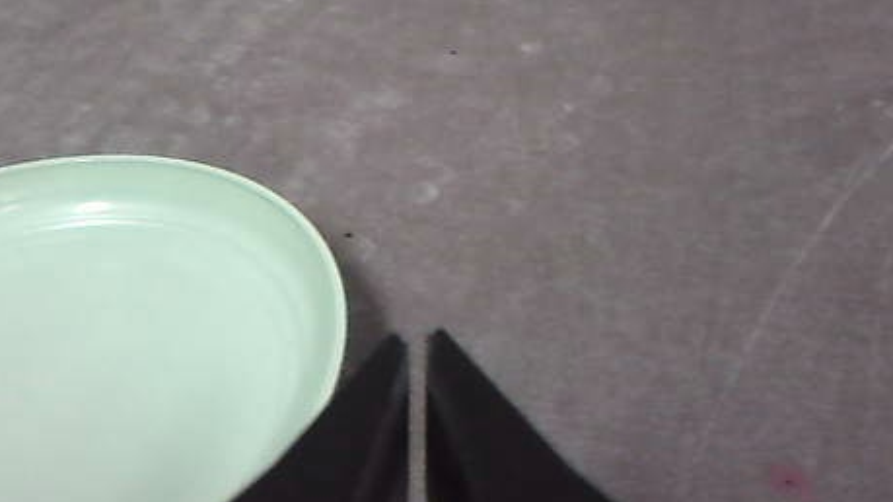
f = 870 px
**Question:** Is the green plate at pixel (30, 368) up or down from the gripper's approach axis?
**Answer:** The gripper should go down.

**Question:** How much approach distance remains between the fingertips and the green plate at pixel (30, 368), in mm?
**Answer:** Still 136 millimeters.

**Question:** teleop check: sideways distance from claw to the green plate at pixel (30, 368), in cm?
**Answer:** Approximately 12.4 centimeters left.

